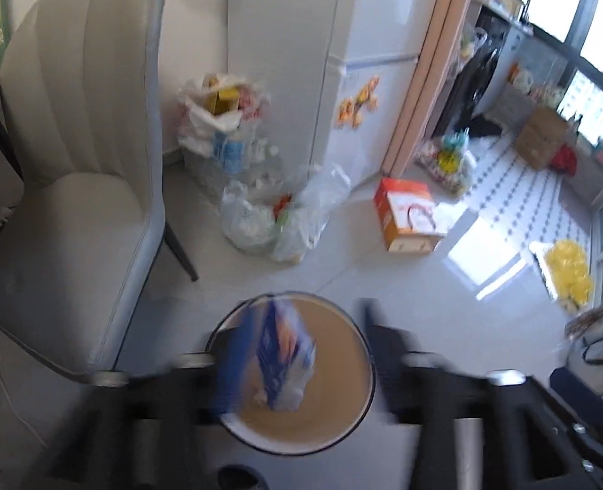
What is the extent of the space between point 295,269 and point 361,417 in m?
0.617

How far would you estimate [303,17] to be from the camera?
0.566 meters

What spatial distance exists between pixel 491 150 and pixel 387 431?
1821 mm

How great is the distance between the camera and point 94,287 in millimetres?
370

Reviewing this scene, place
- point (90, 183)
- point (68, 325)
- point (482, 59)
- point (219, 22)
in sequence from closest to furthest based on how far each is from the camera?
point (68, 325) → point (90, 183) → point (219, 22) → point (482, 59)

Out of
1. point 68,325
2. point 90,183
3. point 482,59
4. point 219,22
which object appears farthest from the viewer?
point 482,59

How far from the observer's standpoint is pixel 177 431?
55 millimetres

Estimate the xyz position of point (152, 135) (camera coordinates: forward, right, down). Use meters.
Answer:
(0.365, -0.222, -0.160)

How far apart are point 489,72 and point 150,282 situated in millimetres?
1910

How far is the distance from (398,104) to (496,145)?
1.315 metres

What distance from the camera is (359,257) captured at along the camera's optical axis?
38.72 inches

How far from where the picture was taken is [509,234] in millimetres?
1155

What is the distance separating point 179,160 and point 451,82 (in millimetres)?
1267

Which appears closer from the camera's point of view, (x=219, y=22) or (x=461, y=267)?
(x=219, y=22)

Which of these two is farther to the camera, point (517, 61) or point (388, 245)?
point (517, 61)

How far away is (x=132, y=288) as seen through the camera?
0.398m

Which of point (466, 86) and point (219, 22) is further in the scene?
point (466, 86)

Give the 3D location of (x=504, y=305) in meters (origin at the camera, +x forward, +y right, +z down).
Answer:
(0.934, 0.811, 0.251)

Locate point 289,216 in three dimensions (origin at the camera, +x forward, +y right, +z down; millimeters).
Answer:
(790, -33, -79)

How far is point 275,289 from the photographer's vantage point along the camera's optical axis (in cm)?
87.9

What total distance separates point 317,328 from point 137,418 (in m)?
0.413

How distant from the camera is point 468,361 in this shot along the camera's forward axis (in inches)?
31.49

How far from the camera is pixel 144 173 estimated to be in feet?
1.351
